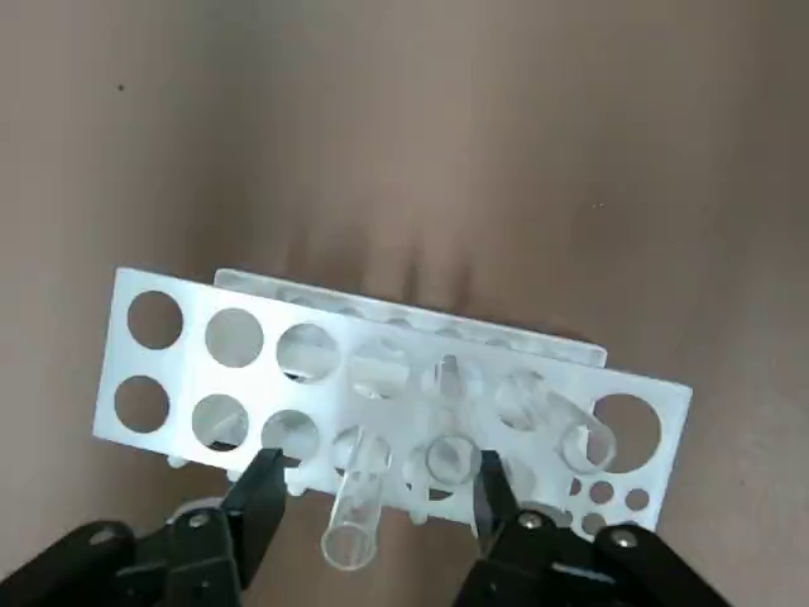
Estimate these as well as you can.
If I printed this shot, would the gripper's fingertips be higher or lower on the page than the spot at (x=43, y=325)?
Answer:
lower
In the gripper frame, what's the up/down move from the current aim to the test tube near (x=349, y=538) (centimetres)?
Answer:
down by 1.5 centimetres
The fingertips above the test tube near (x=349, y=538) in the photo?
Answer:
yes
